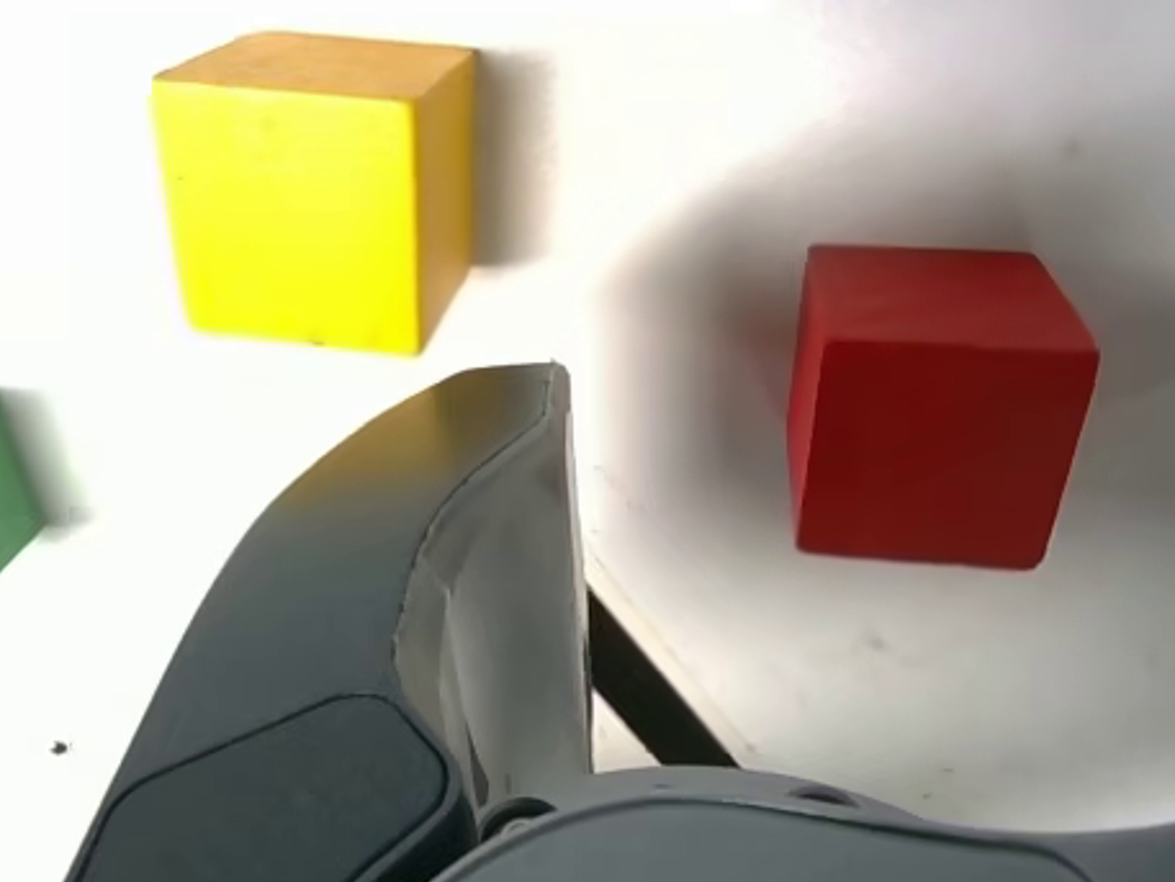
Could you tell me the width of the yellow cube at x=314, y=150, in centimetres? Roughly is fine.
It measures about 5 cm.
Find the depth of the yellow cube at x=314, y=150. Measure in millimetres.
Roughly 146 mm.
